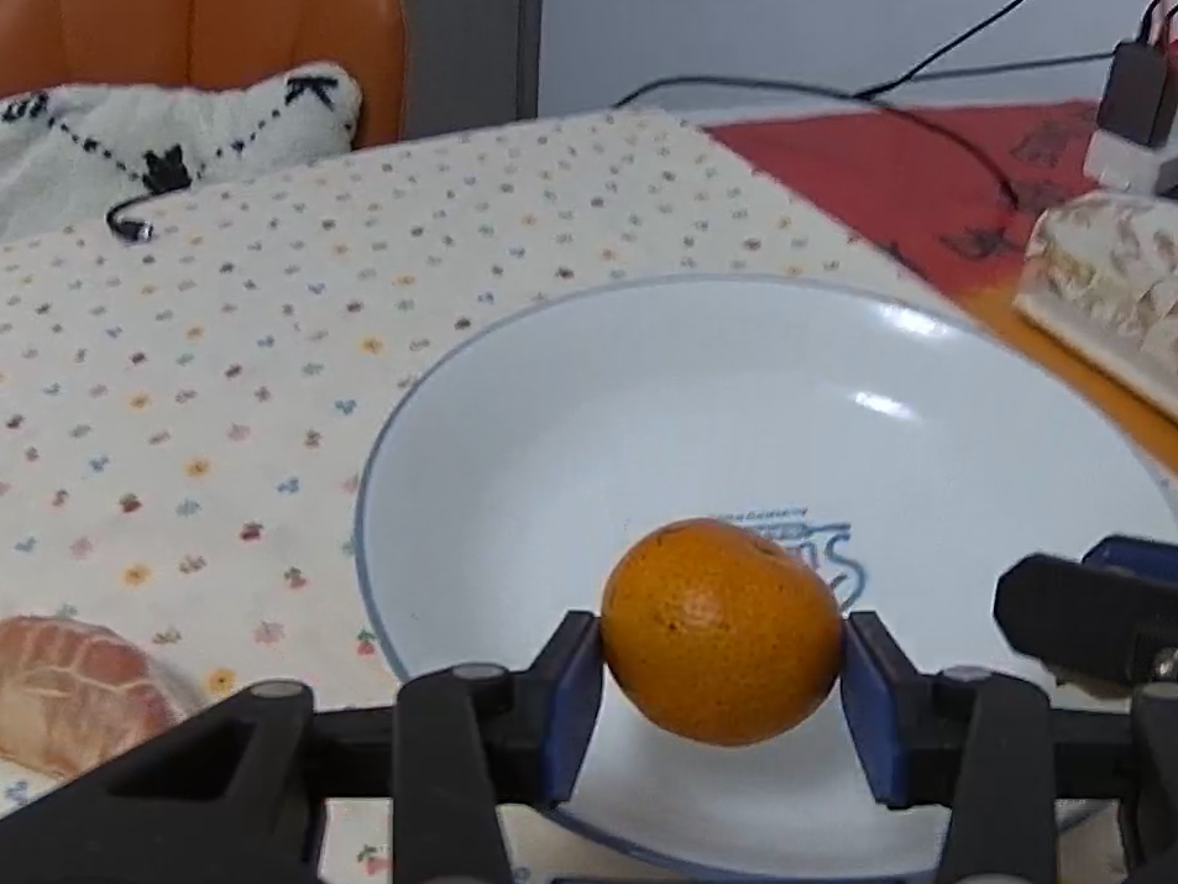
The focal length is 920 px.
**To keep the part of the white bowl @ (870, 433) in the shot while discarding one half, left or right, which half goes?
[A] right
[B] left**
[B] left

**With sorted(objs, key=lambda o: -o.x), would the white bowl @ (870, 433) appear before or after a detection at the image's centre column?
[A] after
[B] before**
[B] before

